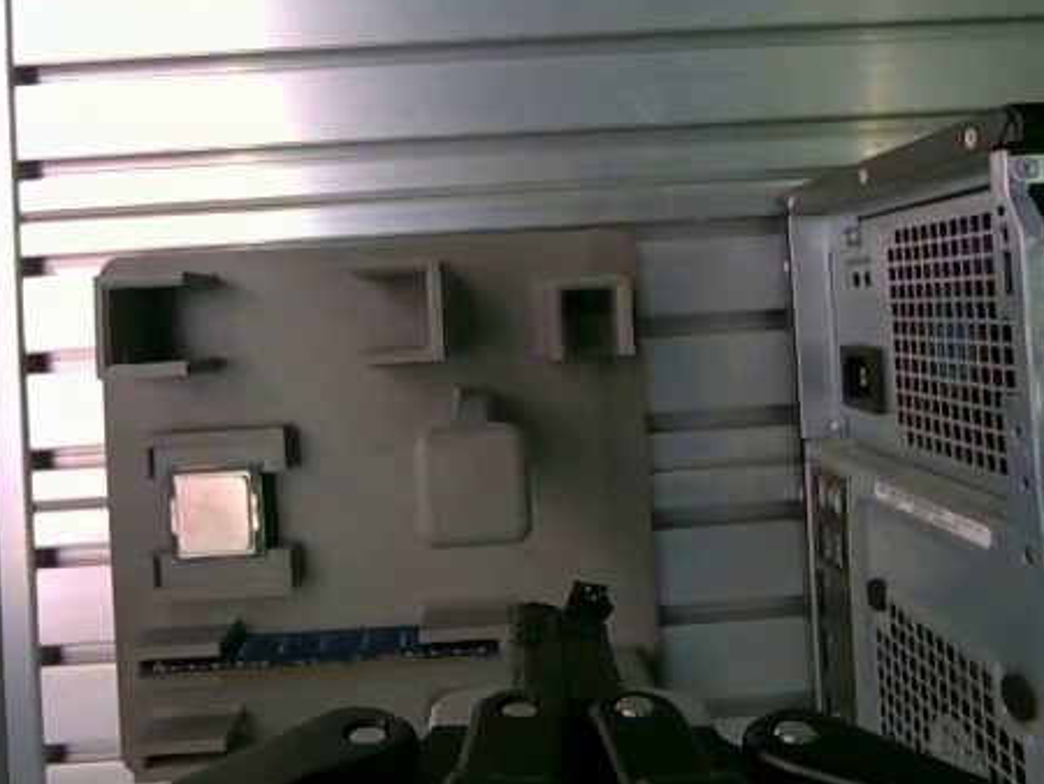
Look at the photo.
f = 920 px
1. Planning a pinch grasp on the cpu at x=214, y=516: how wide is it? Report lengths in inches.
About 1.4 in, judging by the image.
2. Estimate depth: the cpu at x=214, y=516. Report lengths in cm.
Close to 35.8 cm.
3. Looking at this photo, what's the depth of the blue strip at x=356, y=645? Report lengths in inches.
The camera is 14.0 in from the blue strip at x=356, y=645.
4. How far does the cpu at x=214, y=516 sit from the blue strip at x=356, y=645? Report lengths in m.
0.075 m
